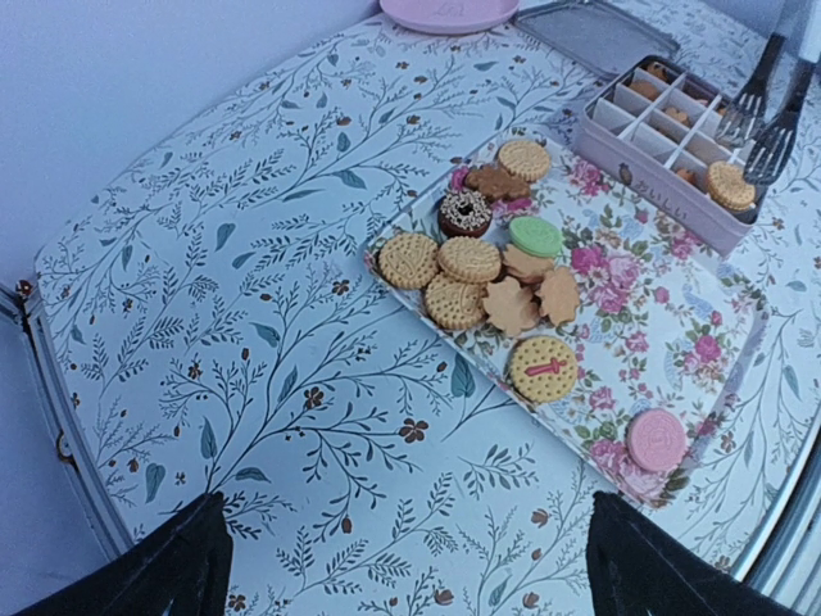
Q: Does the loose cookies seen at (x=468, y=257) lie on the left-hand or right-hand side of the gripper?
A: It's right for the loose cookies seen at (x=468, y=257).
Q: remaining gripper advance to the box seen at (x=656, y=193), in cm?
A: 27.4 centimetres.
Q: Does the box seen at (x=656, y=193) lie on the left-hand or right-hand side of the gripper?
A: Easy: right.
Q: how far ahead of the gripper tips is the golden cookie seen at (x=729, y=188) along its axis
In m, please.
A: 0.233 metres more.
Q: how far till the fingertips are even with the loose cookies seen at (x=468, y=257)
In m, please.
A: Approximately 0.238 metres.
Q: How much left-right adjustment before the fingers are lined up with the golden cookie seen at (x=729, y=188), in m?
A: I'd say 0.262 metres to the right.
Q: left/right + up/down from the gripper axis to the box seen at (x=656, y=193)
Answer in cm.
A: Move the gripper 21.3 centimetres to the right and 3.1 centimetres up.
